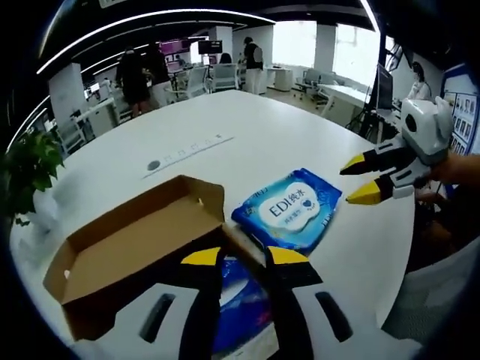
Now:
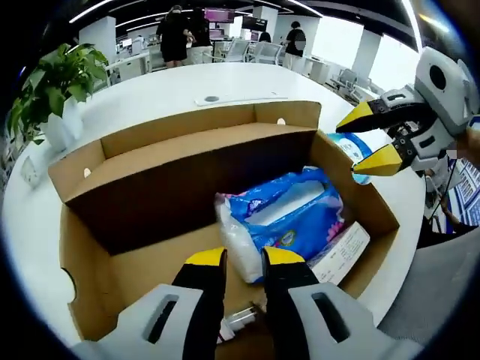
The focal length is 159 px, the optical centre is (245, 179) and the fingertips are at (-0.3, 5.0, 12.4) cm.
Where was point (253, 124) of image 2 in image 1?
[182, 202]
